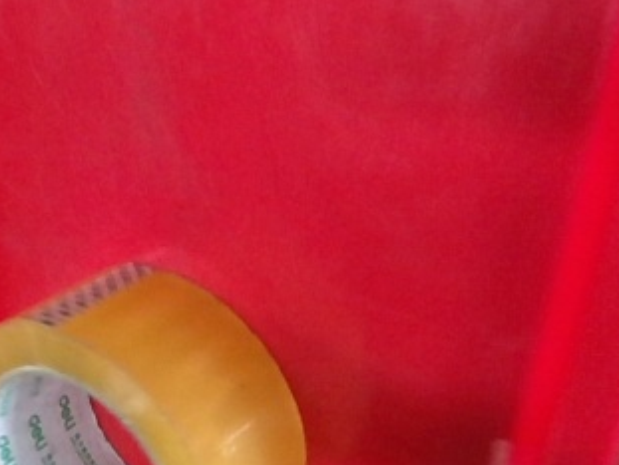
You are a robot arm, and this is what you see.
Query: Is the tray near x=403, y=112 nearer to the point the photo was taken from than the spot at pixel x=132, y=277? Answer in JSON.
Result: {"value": true}
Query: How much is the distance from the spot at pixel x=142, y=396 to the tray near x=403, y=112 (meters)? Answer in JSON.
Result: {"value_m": 0.10}
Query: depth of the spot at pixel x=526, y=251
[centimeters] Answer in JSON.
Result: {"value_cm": 19}
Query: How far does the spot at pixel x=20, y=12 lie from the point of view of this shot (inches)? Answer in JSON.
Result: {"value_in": 10}
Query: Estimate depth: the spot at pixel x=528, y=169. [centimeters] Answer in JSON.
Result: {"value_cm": 19}
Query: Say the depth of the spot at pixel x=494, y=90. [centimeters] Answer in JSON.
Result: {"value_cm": 19}
